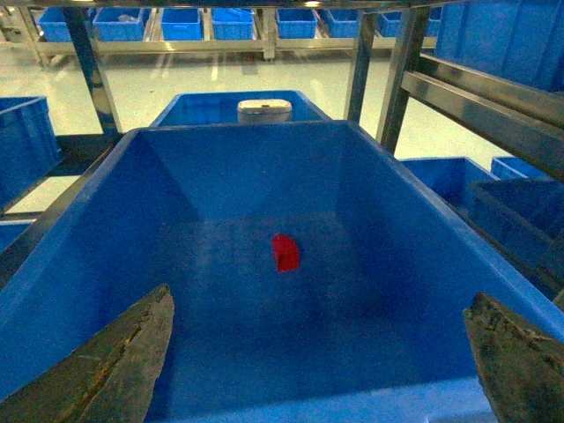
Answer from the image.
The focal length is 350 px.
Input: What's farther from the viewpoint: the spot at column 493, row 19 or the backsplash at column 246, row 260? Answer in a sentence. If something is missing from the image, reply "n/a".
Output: n/a
Input: Judging by depth only, is the spot at column 396, row 177 nearer to the viewer than the spot at column 500, row 82? Answer yes or no.
Output: yes
Input: Give the pixel coordinates of the pale round container. If something is missing from the image, reply "n/a".
Output: column 263, row 110
Input: Give me the depth of the spot at column 193, row 306. Tell me briefly.
Output: 46cm.
Input: Check whether the distance from the camera to the smaller blue bin at column 219, row 105 exceeds 78cm. Answer yes or no. If something is missing from the image, reply "n/a".
Output: yes
